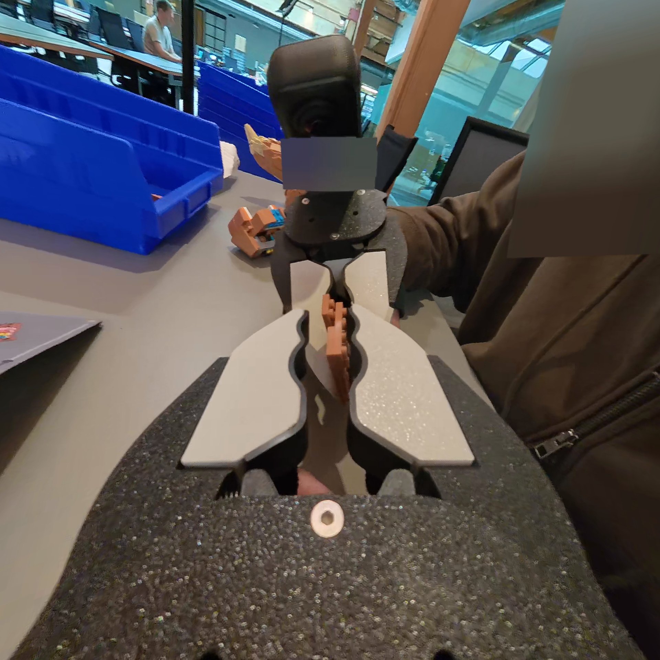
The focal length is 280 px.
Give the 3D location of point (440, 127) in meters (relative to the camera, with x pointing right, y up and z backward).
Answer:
(1.653, 3.027, -4.143)

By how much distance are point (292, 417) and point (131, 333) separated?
0.189 meters

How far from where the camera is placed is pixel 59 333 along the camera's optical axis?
16.3cm

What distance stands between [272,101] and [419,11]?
1871 millimetres

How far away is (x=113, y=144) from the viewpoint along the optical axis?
20.6cm

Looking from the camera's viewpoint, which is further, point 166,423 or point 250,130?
point 250,130

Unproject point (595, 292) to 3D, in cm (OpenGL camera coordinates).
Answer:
(20.6, 2.9, -21.5)

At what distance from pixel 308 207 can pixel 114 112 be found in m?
0.355

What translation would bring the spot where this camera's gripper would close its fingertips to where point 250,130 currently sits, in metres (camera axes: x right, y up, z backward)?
(-0.121, 0.297, -0.281)

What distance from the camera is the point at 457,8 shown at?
1.215 m

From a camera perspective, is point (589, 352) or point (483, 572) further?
point (589, 352)

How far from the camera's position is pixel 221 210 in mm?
416

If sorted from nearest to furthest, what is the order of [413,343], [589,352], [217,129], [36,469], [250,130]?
[413,343] < [36,469] < [589,352] < [217,129] < [250,130]

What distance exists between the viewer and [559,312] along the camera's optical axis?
0.235m

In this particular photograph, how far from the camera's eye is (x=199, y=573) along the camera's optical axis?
0.142 ft

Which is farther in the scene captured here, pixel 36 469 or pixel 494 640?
pixel 36 469

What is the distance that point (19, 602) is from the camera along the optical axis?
10.1 centimetres

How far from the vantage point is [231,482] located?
0.062 m

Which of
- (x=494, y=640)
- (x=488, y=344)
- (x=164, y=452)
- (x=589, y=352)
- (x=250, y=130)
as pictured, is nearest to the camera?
(x=494, y=640)

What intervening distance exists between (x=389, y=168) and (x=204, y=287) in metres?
0.922

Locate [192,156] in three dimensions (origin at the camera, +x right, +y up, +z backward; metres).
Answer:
(-0.190, 0.240, -0.384)

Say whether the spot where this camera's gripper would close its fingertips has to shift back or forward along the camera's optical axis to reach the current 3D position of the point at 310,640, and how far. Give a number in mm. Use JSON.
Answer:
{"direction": "back", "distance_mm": 107}

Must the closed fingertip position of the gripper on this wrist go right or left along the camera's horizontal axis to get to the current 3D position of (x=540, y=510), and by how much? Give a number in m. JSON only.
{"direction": "right", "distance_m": 0.042}

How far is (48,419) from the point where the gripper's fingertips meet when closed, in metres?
0.159

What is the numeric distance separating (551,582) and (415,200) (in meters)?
4.768

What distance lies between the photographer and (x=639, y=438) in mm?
173

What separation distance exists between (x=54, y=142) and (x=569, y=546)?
343mm
